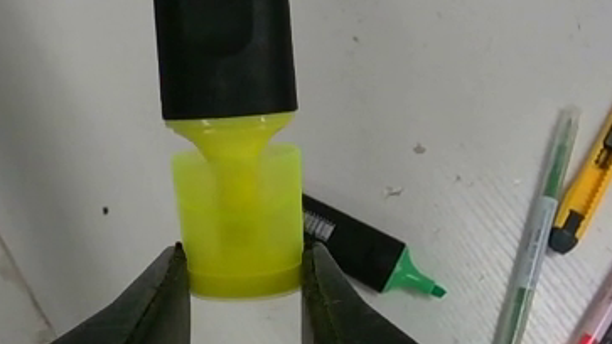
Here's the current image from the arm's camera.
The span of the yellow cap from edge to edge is 2.5 cm.
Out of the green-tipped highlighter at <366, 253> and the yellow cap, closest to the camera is the yellow cap.
